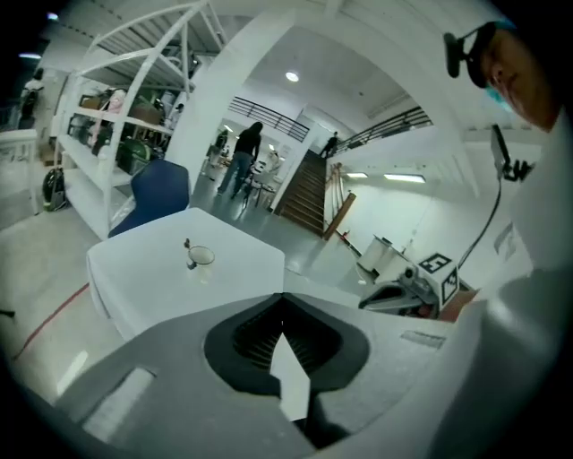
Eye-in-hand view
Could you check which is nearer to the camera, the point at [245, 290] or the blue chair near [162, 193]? the point at [245, 290]
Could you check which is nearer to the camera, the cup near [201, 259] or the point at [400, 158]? the cup near [201, 259]
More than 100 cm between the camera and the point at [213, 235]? no
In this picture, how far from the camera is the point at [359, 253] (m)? 3.431 m
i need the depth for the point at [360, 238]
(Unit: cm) 358.6 cm
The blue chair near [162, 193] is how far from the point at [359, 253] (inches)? 160.4 in
